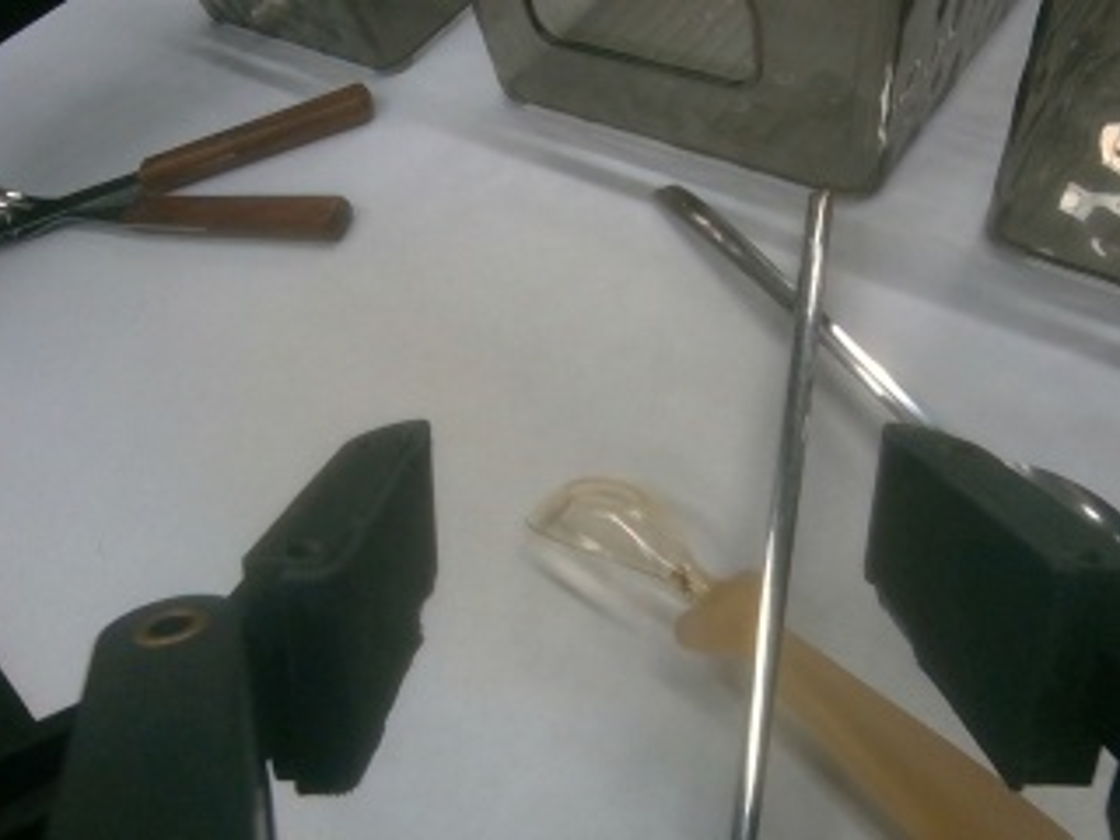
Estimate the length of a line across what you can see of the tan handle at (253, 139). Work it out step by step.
Physical size ≈ 9.8 cm
Edges: (140, 179), (368, 100)
Apparent size = √((368 - 140)² + (179 - 100)²) = 241 px
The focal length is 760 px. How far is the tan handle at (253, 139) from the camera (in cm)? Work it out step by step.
Distance = focal length × physical size / apparent size = 760 × 9.8 / 241 = 30.9 cm
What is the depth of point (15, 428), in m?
0.251
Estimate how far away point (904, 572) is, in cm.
9.2
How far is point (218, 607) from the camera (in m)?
0.068
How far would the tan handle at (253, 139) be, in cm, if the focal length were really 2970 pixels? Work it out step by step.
Distance = focal length × physical size / apparent size = 2970 × 9.8 / 241 = 120.8 cm
